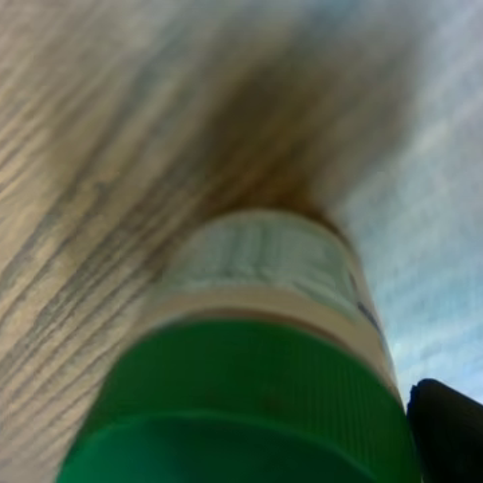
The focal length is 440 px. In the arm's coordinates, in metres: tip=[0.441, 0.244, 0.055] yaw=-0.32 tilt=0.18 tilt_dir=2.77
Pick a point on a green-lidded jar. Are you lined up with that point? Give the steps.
Green-lidded jar: pixel (248, 396)
Where the gripper would land: (233, 271)
Offset right in the picture ≈ 0.012 m
Offset up in the picture ≈ 0.022 m, after correcting for the viewing angle (in raw pixels, the point is below the landing spot)
Picture right, in the arm's axes = (cos(yaw), sin(yaw)) = (cos(-0.32), sin(-0.32)) = (0.949, -0.315)
Picture up, in the arm's axes = (-sin(yaw), cos(yaw)) = (0.315, 0.949)
Move = offset right × picture right + offset up × picture up = 0.012 × (0.949, -0.315) + 0.022 × (0.315, 0.949) = (0.018, 0.017) m
New position = tip + move = (0.441, 0.244) + (0.018, 0.017) = (0.459, 0.261) m
Length of the move = √(0.018² + 0.017²) = 0.025 m
Lined up (within 0.02 m)? 0.025 ≥ 0.02, so no
